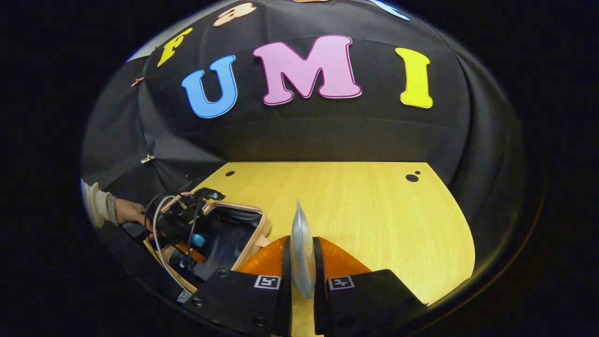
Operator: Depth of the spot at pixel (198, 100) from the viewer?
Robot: Roughly 529 mm.
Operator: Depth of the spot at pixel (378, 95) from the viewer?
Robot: Roughly 424 mm.
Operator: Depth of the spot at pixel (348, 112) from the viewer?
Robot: Roughly 500 mm.
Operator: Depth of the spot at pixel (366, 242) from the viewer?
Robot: Roughly 310 mm.
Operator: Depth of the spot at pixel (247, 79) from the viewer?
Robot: Roughly 465 mm.
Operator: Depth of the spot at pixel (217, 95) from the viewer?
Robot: Roughly 511 mm.
